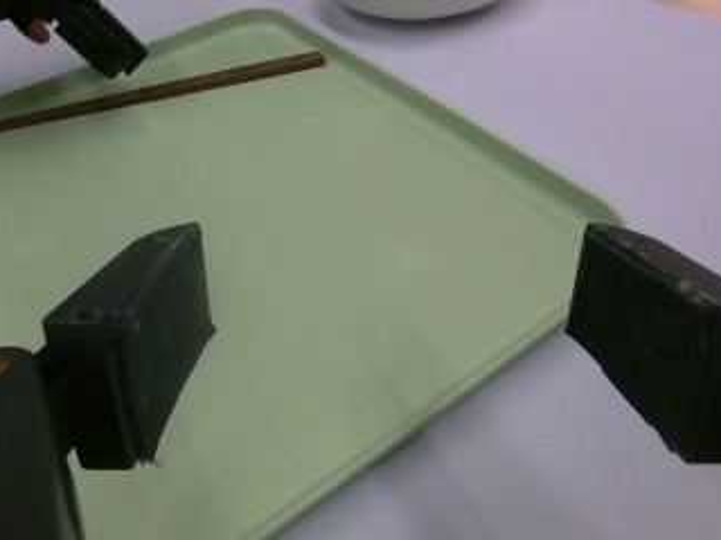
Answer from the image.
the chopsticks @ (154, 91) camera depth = 349 millimetres
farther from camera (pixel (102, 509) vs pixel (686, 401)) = Pixel (102, 509)
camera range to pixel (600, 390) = 175 millimetres
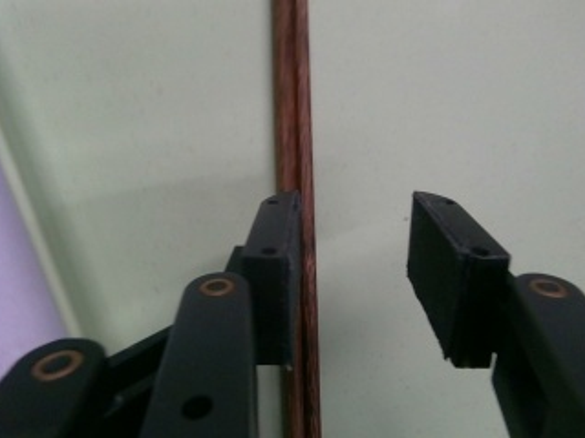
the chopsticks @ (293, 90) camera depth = 138 millimetres
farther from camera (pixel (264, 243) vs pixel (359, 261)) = Pixel (359, 261)
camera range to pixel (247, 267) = 74 millimetres
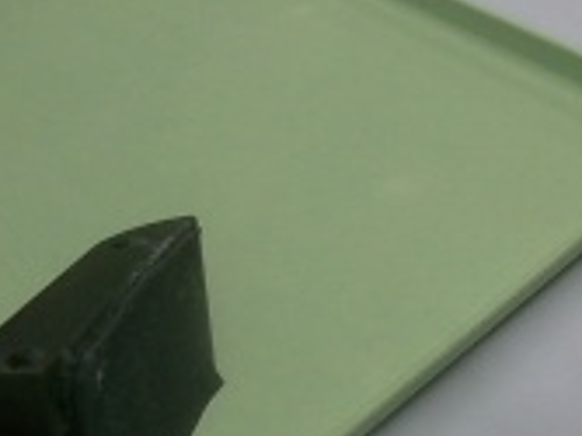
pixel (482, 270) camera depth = 215 millimetres
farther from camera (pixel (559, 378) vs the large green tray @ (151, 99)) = The large green tray @ (151, 99)
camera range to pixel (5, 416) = 77 millimetres
